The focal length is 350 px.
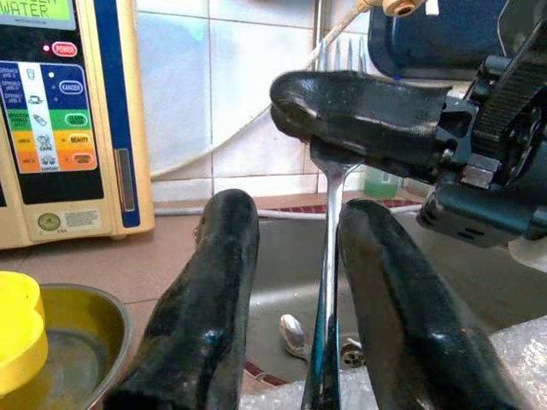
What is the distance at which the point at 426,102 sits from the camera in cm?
11.5

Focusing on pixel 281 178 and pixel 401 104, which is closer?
pixel 401 104

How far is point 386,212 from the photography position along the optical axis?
0.323 feet

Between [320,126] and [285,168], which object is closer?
[320,126]

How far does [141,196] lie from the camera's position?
37.5cm

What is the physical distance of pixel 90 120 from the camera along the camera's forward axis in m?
0.330

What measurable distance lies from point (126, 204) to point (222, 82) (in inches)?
10.02

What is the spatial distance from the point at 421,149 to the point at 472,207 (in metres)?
0.025

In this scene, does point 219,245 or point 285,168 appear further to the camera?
point 285,168

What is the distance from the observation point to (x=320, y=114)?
129 mm

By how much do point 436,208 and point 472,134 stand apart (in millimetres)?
26

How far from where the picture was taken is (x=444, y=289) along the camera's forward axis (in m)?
0.064

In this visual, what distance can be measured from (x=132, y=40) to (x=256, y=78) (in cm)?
24.0

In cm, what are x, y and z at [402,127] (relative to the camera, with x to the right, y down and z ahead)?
(4.3, -2.6, 11.7)

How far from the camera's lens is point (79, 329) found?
25.6 centimetres

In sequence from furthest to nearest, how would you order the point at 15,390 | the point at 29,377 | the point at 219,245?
the point at 15,390, the point at 29,377, the point at 219,245

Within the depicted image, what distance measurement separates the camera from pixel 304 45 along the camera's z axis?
552 mm

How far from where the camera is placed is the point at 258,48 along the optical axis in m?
0.530

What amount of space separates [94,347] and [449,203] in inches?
9.94

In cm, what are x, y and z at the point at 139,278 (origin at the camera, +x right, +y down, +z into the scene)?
(-13.6, 7.3, 33.9)

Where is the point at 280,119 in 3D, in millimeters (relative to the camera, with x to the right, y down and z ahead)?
(1, -35, 143)

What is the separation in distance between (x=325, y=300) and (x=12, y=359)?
161 millimetres

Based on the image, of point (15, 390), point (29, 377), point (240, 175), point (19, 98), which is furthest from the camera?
point (240, 175)
